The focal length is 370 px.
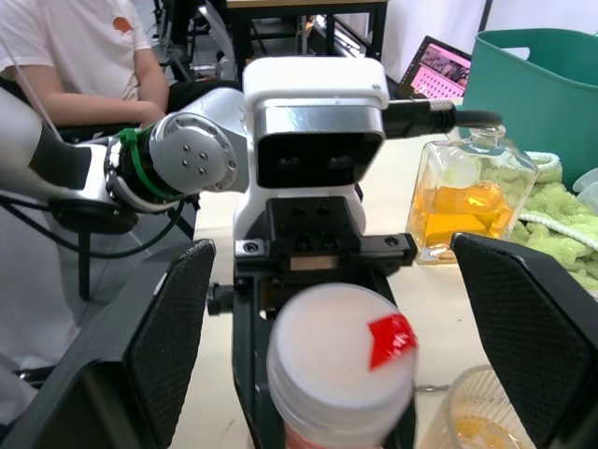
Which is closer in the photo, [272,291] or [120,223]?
[272,291]

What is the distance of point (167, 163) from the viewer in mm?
249

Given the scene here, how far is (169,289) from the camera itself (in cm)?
7.2

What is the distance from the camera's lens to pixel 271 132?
4.24 inches

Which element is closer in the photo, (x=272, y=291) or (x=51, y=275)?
(x=272, y=291)

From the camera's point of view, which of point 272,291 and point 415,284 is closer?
point 272,291

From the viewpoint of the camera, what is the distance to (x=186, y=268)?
0.082m

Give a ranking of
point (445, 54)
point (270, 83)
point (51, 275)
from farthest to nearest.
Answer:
point (445, 54) > point (51, 275) > point (270, 83)

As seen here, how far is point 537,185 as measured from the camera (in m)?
0.428

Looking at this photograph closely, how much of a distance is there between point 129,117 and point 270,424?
0.931 m

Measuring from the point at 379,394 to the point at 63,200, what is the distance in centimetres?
28.4

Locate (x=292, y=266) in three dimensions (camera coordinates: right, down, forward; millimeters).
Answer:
(-2, 17, 141)

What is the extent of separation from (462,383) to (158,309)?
182mm

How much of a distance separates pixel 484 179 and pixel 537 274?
0.287 meters

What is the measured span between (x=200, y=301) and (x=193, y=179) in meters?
0.177

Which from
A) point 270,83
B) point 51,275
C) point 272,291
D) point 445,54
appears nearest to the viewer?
point 270,83

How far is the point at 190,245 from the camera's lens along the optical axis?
0.310 ft

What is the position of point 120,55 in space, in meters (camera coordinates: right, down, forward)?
(-0.490, -0.458, 0.994)

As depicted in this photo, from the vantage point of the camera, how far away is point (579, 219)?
14.99 inches

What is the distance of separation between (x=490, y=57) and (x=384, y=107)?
47.4 centimetres

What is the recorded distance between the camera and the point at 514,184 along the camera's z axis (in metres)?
0.326

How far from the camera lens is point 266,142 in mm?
112

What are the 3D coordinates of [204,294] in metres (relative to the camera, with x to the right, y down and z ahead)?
(-0.024, 0.018, 0.095)
